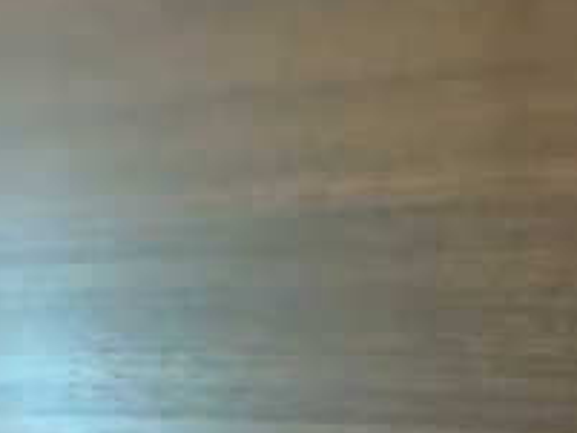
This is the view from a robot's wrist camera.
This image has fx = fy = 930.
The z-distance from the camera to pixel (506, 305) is 0.325 metres.
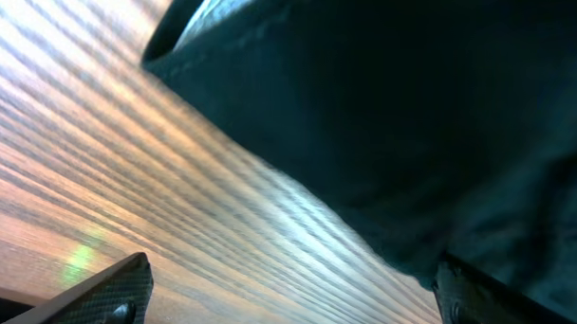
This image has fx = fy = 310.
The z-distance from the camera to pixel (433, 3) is 0.059 metres.
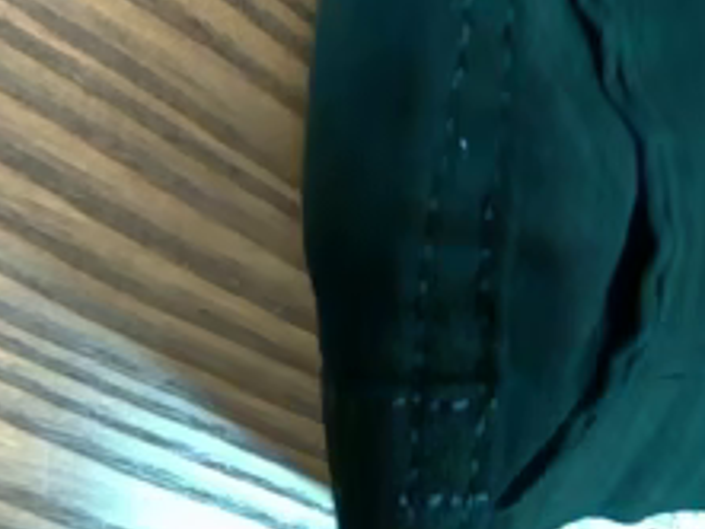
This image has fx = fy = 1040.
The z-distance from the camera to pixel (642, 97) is 0.195 metres.
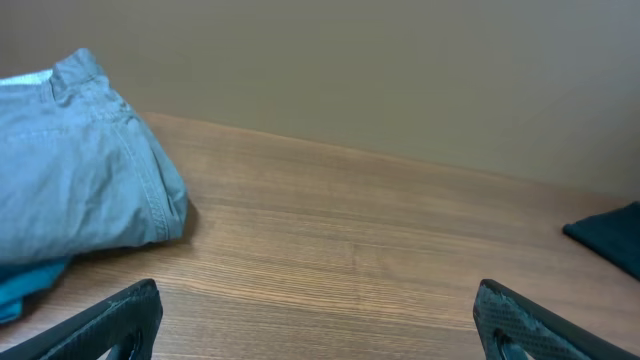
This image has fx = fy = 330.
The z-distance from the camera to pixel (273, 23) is 0.505 metres.
